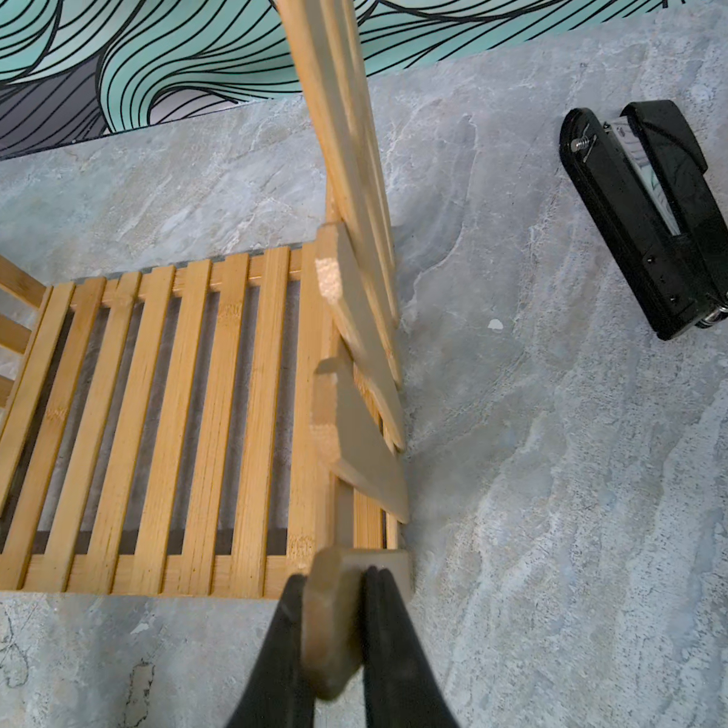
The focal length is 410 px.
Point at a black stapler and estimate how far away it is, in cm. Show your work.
Pixel: (653, 214)
Endpoints: (612, 121), (721, 320)
Span in the image = √((721 − 612)² + (320 − 121)²) = 227 px
Real span ≈ 13.5 cm
Distance = focal length × real span / span in the image = 410 × 13.5 / 227 = 24.4 cm
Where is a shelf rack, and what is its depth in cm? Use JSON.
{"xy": [181, 410], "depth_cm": 25.9}
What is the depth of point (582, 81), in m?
0.311
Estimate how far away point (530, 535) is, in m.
0.209
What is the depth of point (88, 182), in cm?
39.7
